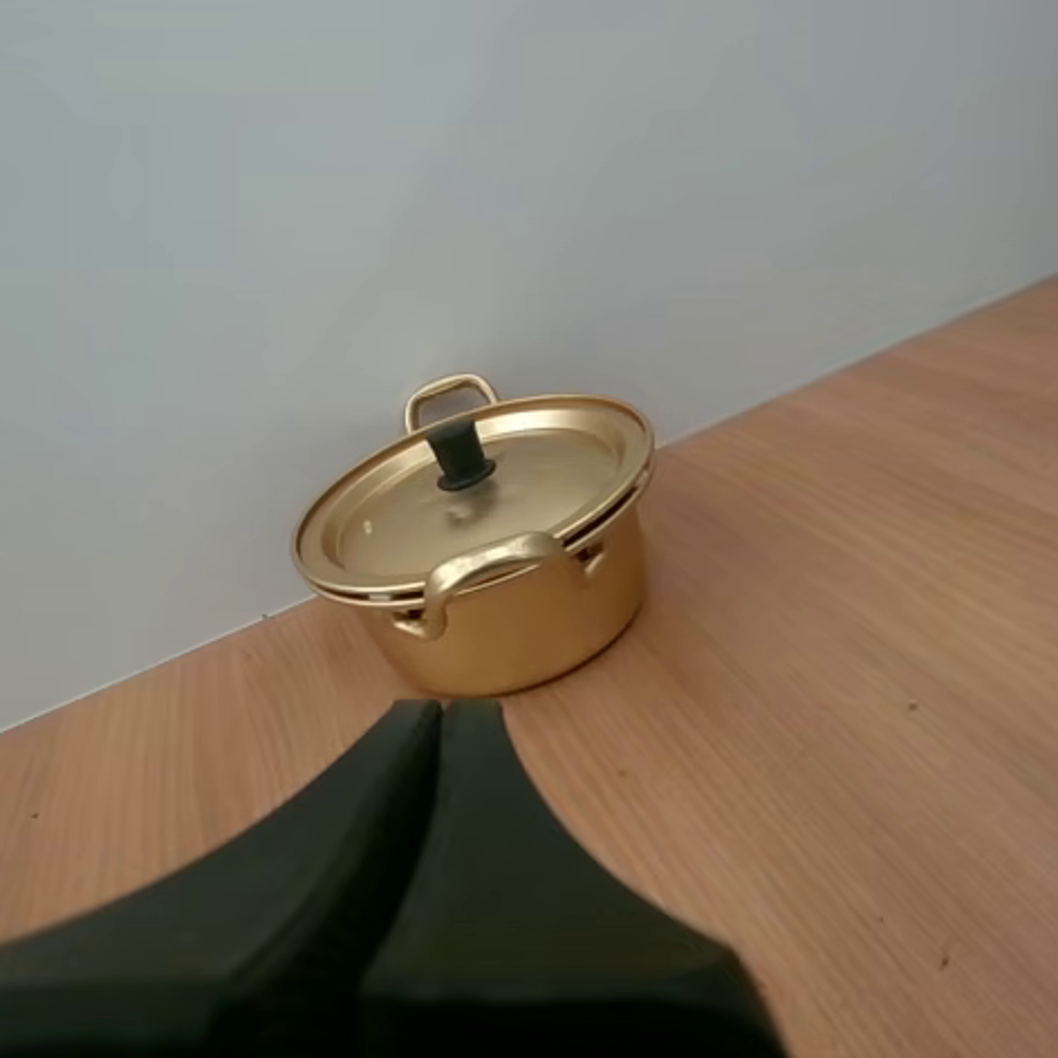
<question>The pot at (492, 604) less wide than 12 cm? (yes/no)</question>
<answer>no</answer>
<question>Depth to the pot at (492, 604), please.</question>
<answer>0.332 m</answer>
